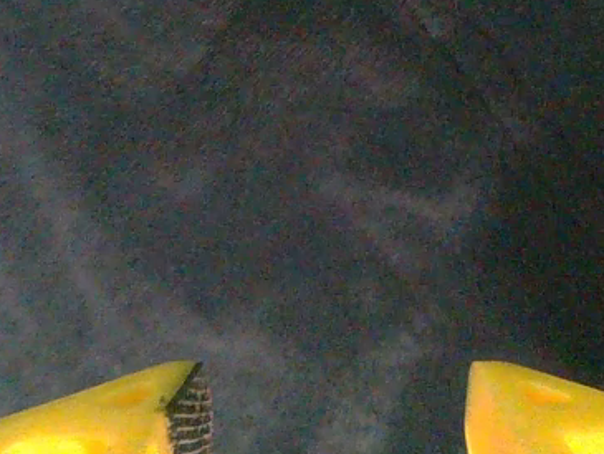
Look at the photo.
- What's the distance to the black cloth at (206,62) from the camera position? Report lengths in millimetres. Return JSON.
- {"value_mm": 115}
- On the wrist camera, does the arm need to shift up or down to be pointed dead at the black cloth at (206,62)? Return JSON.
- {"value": "up"}
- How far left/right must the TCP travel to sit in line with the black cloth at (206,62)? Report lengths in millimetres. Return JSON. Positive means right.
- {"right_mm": -23}
